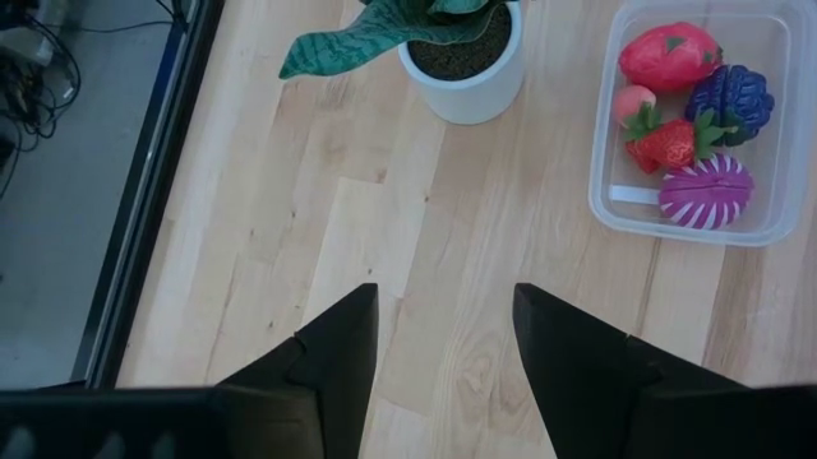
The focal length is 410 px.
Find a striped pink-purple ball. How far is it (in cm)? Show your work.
Pixel: (705, 195)
Opposite edges: (695, 162), (718, 227)
Apparent span = sqrt((718 - 695)^2 + (227 - 162)^2) = 69 px
Physical span ≈ 4.8 cm
Depth = focal length * physical span / apparent span = 410 * 4.8 / 69 = 28.5 cm
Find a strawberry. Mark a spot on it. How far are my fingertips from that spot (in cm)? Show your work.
Where the fingertips would meet: pixel (450, 305), depth ≈ 11.0 cm
Strawberry: pixel (670, 58), depth ≈ 29.0 cm
Ahead = object depth - fingertip depth = 29.0 - 11.0 = 18.0 cm
Right of the fingertips ≈ 17.4 cm
Down from the fingertips ≈ -14.3 cm
Distance = sqrt(ahead^2 + right^2 + down^2) = sqrt(18.0^2 + 17.4^2 + (-14.3)^2) = 28.8 cm
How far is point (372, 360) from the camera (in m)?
0.095
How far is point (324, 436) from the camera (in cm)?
6.2
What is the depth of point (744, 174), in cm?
27.7
